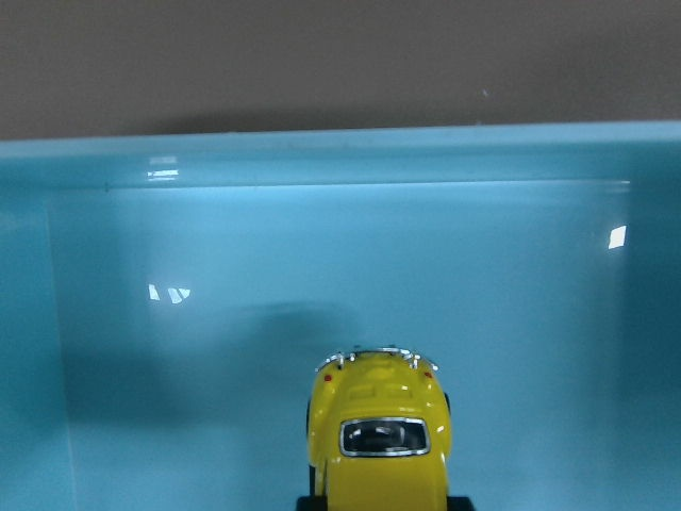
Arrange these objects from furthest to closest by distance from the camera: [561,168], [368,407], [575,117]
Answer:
[575,117] → [561,168] → [368,407]

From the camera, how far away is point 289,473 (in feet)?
0.801

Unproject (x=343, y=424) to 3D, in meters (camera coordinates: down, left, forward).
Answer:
(0.051, -0.001, 0.146)

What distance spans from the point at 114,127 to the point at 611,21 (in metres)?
0.234

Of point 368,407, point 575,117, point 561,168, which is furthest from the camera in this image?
point 575,117

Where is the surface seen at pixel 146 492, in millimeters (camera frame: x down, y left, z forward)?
(124, 101, 253)

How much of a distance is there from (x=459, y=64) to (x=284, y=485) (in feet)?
0.721

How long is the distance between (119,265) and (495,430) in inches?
7.79

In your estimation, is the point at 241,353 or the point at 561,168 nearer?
the point at 561,168

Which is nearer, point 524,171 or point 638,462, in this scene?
point 524,171

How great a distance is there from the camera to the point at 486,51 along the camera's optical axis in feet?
0.734

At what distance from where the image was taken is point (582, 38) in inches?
8.64

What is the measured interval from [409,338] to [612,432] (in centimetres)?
10.5

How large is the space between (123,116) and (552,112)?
0.200 meters

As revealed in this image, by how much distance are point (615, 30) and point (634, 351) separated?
0.145 m

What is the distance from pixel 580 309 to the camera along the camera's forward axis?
0.736 feet

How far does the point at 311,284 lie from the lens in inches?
9.15

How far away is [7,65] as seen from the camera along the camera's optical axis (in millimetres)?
237

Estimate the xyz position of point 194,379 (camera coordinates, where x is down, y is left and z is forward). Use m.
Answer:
(0.062, 0.072, 0.243)

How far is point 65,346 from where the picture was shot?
0.247 meters

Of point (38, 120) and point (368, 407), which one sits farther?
point (38, 120)

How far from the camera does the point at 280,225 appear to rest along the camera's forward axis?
23.1 cm

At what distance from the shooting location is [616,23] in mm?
218
